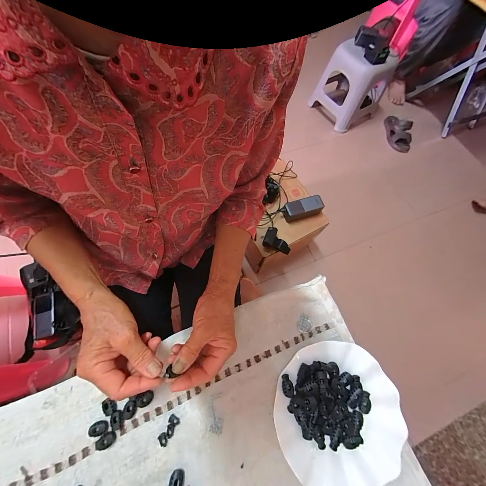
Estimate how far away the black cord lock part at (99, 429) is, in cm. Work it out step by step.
Opposite edges: (88, 434), (108, 423)
True span across the view ≈ 3.3 cm
Span in pixels = √((108 - 88)² + (434 - 423)²) = 23 px
Focal length ≈ 210 px
Distance from the camera = focal length · true span / span in pixels = 210 · 3.3 / 23 = 30.1 cm
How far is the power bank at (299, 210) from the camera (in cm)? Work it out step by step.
Opposite edges: (282, 214), (323, 203)
True span across the view ≈ 14.7 cm
Span in pixels = √((323 - 282)² + (214 - 203)²) = 42 px
Distance from the camera = focal length · true span / span in pixels = 210 · 14.7 / 42 = 73.5 cm
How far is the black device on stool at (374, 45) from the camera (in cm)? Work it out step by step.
Opposite edges: (373, 27), (373, 65)
True span across the view ≈ 17.3 cm
Span in pixels = 65 - 27 = 38 px
Distance from the camera = focal length · true span / span in pixels = 210 · 17.3 / 38 = 95.6 cm
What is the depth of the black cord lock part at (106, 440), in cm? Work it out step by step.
Opposite edges: (95, 449), (116, 433)
True span across the view ≈ 3.5 cm
Span in pixels = √((116 - 95)² + (449 - 433)²) = 26 px
Distance from the camera = focal length · true span / span in pixels = 210 · 3.5 / 26 = 28.3 cm
